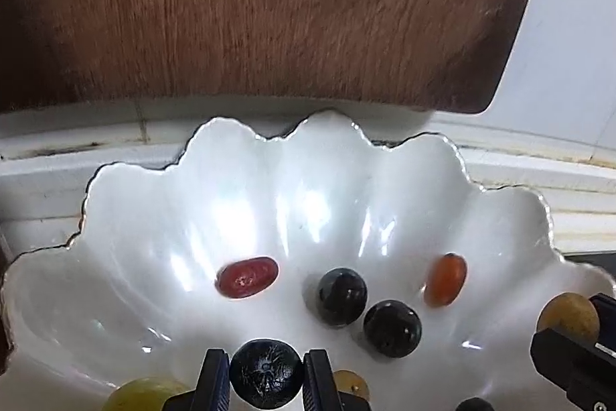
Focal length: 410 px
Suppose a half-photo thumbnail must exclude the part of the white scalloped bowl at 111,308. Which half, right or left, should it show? right
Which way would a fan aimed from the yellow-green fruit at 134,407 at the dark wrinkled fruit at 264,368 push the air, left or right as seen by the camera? right
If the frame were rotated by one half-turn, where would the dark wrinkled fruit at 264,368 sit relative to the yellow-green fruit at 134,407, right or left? left
